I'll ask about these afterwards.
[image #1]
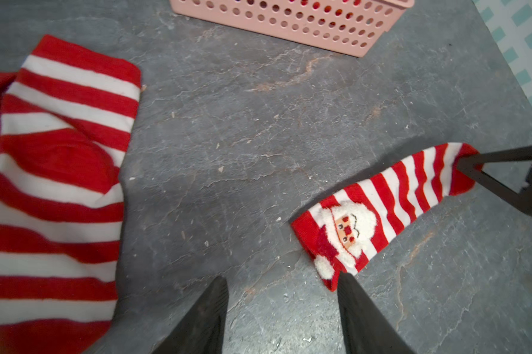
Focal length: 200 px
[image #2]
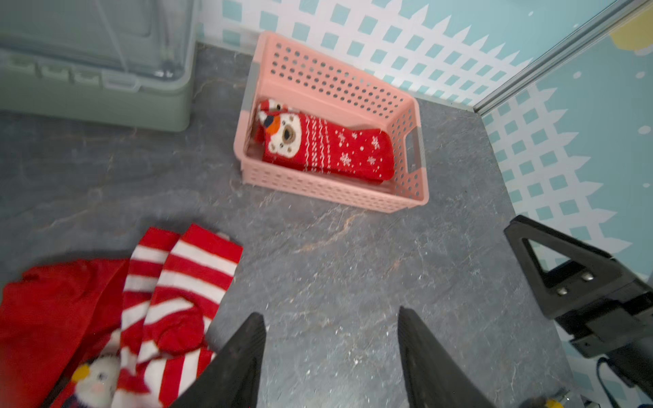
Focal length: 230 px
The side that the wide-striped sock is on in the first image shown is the right.
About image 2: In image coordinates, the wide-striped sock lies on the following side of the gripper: left.
